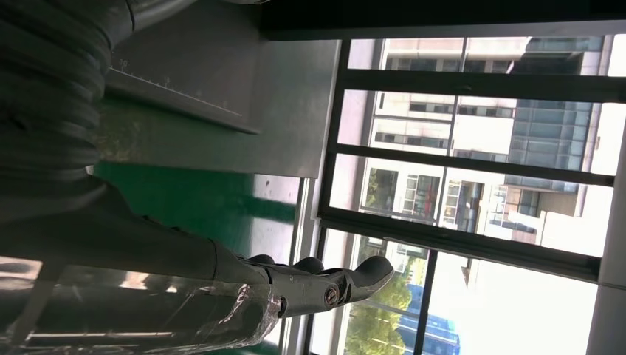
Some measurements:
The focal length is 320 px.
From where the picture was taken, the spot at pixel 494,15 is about 36.1 centimetres away.
